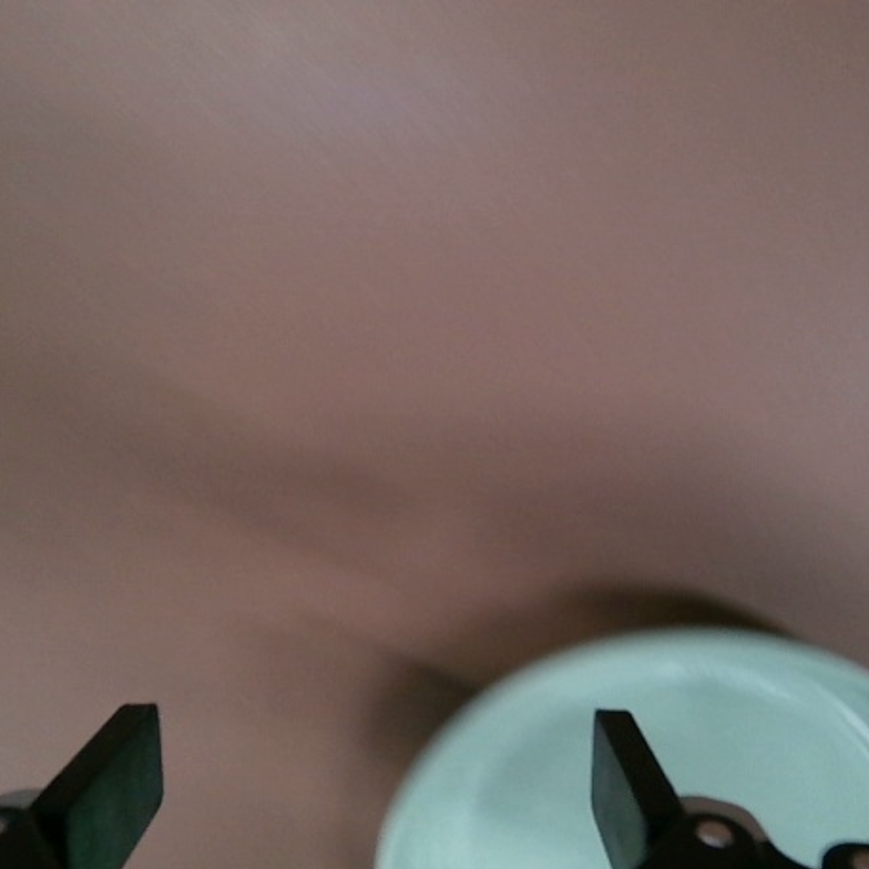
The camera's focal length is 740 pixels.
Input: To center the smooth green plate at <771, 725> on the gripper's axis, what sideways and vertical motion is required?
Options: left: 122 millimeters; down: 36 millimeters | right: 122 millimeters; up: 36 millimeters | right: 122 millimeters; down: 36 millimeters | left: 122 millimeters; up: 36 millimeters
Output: right: 122 millimeters; down: 36 millimeters
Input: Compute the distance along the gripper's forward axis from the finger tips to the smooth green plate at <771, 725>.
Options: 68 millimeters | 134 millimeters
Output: 68 millimeters
